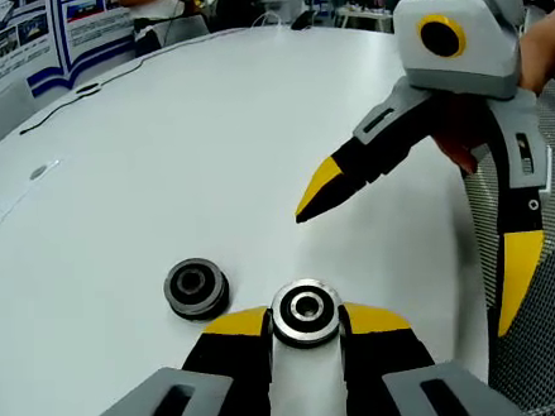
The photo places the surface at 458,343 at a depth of 130 mm.
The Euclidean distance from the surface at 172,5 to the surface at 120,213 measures 1498 mm.
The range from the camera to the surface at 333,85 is 462 mm.
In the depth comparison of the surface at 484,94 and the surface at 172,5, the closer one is the surface at 484,94.
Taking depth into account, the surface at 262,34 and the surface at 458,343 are 1294 mm apart.
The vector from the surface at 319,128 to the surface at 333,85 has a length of 185 mm.
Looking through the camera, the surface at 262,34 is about 1052 mm away.
